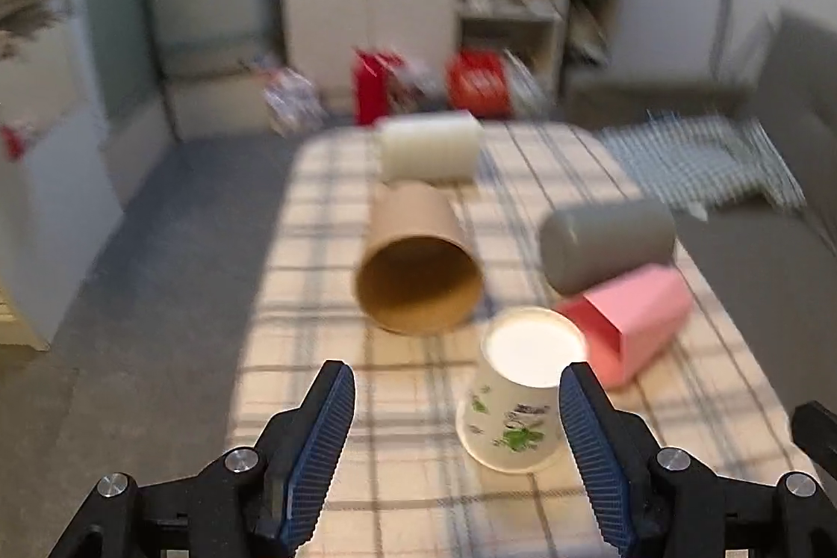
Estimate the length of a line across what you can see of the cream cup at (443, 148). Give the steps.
True size ≈ 10.6 cm
Edges: (377, 152), (481, 147)
Apparent size = sqrt((481 - 377)^2 + (152 - 147)^2) = 104 px
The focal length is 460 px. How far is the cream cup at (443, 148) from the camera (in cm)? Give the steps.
Depth = focal length * true size / apparent size = 460 * 10.6 / 104 = 46.9 cm
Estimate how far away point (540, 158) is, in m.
0.55
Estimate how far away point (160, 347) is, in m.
0.90
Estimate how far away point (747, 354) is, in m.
0.32
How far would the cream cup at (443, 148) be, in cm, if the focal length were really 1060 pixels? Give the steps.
Depth = focal length * true size / apparent size = 1060 * 10.6 / 104 = 108.0 cm
